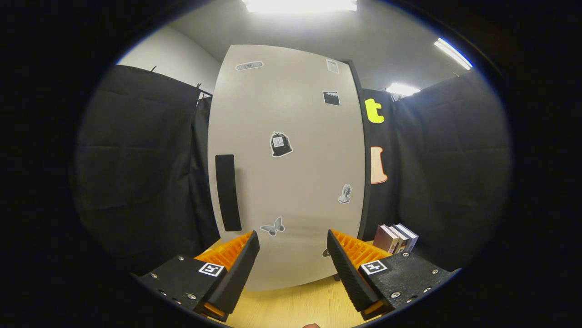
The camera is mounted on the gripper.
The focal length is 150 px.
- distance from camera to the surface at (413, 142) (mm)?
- 868 millimeters.
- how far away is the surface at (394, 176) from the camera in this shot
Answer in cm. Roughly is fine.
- 102 centimeters.
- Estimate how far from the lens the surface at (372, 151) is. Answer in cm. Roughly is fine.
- 107 centimeters.
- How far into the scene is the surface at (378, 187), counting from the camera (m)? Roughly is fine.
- 1.03 meters.
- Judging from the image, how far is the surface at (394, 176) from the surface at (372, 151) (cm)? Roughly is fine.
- 30 centimeters.
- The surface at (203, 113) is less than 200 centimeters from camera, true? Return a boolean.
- True
